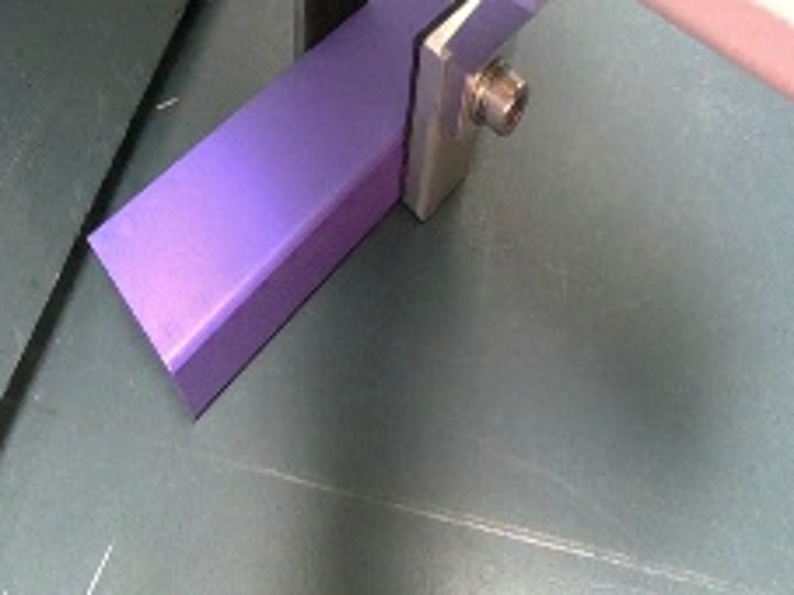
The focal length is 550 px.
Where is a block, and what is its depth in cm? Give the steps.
Pixel: (222, 250)
Edges: (232, 120), (356, 244)
Size in the image = sqrt((356 - 232)^2 + (244 - 120)^2) = 175 px
True size: about 4.4 cm
Depth = focal length * true size / size in the image = 550 * 4.4 / 175 = 13.8 cm
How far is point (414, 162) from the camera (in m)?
0.150
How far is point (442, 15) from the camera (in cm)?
13.1
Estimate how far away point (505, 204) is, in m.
0.142
